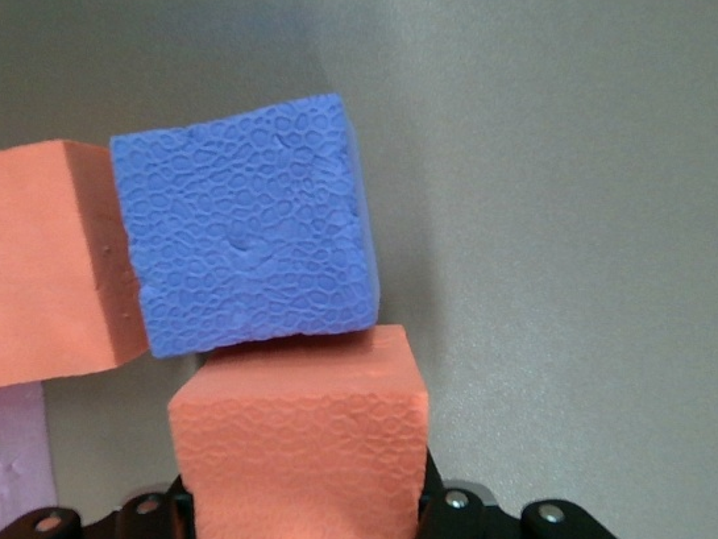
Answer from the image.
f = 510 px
more distant: the spot at pixel 272,52 or the spot at pixel 190,165 - the spot at pixel 272,52
more distant: the spot at pixel 698,291 or the orange block at 302,465 - the spot at pixel 698,291
more distant: the spot at pixel 137,94 or the spot at pixel 211,182 - the spot at pixel 137,94
the spot at pixel 652,340 camera range - 0.185 meters
d(the orange block at 302,465, the spot at pixel 698,291) - 0.154 meters
lens-to-spot at pixel 567,382 distance - 0.188 meters
